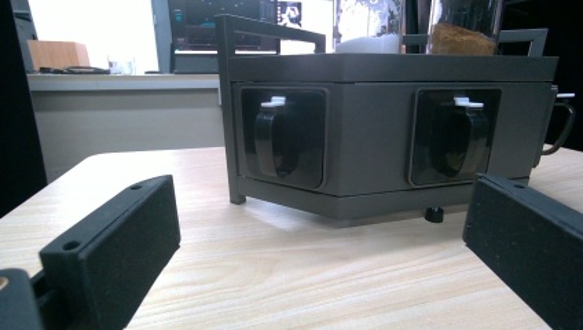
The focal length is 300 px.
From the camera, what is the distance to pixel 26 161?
3.108 feet

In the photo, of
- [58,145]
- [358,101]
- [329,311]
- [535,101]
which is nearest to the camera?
[329,311]

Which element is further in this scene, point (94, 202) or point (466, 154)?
point (94, 202)

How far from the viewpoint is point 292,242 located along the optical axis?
183 mm

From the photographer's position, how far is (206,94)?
153.4 cm

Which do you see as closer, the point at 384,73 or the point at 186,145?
the point at 384,73

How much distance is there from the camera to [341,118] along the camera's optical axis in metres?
0.159

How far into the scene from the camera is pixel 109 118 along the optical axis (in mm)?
1418

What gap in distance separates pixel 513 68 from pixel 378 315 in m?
0.179

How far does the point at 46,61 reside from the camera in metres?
2.888

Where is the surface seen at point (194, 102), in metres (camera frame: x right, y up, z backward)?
(-0.496, 0.323, -1.527)

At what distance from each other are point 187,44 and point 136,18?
1.580 m

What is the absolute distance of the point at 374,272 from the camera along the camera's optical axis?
0.156 m

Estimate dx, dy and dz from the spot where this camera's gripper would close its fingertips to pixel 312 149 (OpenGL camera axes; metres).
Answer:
(0.003, 0.017, -0.057)

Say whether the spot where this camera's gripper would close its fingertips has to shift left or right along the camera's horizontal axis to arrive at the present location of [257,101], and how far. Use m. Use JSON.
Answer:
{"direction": "left", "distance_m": 0.030}

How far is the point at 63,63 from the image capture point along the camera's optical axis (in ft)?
9.596

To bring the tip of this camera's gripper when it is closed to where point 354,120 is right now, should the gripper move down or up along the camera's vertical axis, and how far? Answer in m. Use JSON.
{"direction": "up", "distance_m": 0.032}

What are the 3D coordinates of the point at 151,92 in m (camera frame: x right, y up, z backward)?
(-0.680, 0.355, -1.450)

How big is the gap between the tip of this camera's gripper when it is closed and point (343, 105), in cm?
6.1

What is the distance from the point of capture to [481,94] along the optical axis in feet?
0.623

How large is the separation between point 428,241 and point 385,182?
0.155 ft

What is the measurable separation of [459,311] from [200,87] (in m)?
1.545

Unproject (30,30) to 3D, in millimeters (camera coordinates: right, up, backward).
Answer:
(-2597, 1343, -2962)

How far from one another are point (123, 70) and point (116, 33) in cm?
187.6

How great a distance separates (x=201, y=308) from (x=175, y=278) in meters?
0.028

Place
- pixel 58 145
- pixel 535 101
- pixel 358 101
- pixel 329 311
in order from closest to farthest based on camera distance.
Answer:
1. pixel 329 311
2. pixel 358 101
3. pixel 535 101
4. pixel 58 145

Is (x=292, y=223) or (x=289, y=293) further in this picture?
(x=292, y=223)
